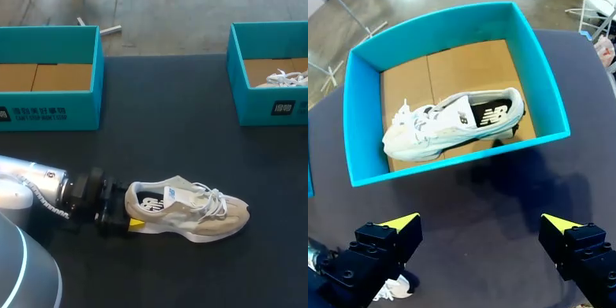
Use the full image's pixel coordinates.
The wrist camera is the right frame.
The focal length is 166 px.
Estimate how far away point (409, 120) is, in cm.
27.2
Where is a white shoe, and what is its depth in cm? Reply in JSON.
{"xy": [454, 124], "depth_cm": 25.2}
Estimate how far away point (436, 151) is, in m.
0.306
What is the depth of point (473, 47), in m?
0.359
